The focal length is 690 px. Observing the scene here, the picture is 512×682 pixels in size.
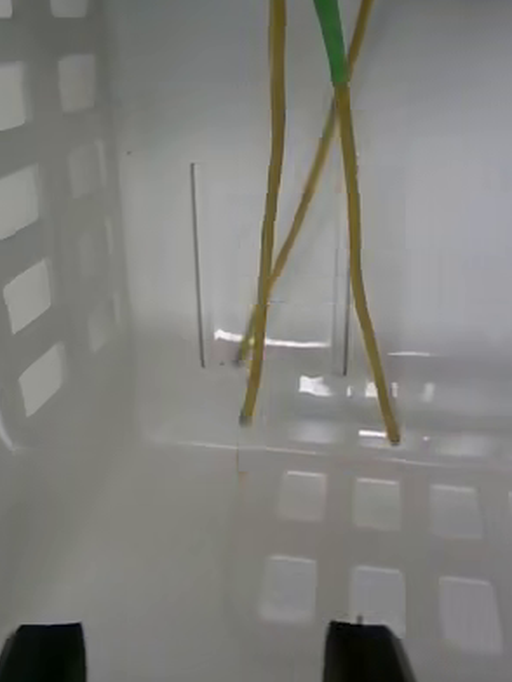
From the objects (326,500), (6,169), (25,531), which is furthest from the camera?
(326,500)

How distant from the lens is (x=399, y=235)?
0.216 meters

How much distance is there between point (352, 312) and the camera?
0.229 meters

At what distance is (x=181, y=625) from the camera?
0.630 feet

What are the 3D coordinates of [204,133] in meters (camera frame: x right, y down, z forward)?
(-0.016, -0.066, 0.211)

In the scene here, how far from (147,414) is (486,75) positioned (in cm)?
16.0

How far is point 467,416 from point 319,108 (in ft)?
0.375

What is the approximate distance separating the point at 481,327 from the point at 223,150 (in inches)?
3.95

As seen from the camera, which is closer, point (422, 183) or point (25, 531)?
point (25, 531)

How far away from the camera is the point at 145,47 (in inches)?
7.96

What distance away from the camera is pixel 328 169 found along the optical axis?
8.29 inches

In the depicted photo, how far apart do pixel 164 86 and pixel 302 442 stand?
0.431 ft

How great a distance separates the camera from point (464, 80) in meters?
0.195

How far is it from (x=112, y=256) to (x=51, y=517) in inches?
3.29

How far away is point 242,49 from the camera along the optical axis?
199mm

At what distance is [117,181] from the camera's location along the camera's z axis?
0.218 metres

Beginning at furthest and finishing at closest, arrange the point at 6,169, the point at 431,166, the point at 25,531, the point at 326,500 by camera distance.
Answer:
the point at 326,500, the point at 431,166, the point at 25,531, the point at 6,169

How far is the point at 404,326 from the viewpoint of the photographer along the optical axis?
228mm

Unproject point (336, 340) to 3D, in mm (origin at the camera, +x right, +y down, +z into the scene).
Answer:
(27, -1, 234)

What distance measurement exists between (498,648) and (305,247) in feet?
0.413

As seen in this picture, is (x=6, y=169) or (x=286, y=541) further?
(x=286, y=541)

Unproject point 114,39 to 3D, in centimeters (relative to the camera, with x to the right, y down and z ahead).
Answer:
(-4.3, -9.2, 20.1)

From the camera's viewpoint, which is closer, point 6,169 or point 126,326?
point 6,169
